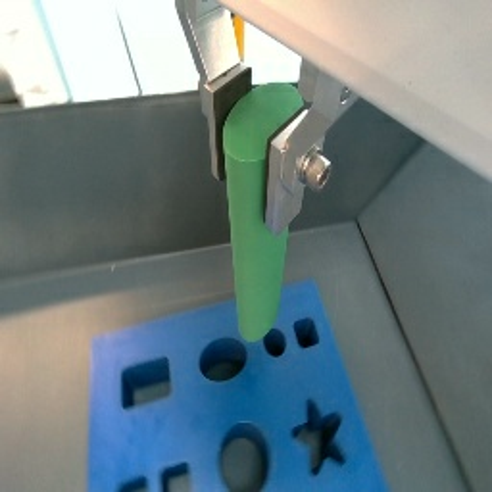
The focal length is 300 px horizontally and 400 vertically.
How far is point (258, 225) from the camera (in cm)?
15.2
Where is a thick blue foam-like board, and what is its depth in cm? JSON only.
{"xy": [189, 418], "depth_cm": 25.6}
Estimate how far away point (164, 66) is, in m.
0.465
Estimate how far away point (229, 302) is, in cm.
30.7
